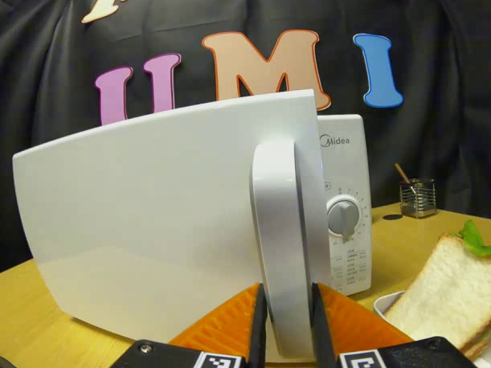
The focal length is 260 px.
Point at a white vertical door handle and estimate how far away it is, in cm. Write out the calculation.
Position in the image: (280, 234)
Edges: (259, 251), (305, 247)
Size in pixels = sqrt((305 - 259)**2 + (251 - 247)**2) = 46 px
Real size ~ 2.0 cm
Distance from the camera = focal length * real size / size in pixels = 260 * 2.0 / 46 = 11.3 cm
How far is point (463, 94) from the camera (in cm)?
80.0
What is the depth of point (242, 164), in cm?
12.8
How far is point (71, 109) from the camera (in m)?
0.621
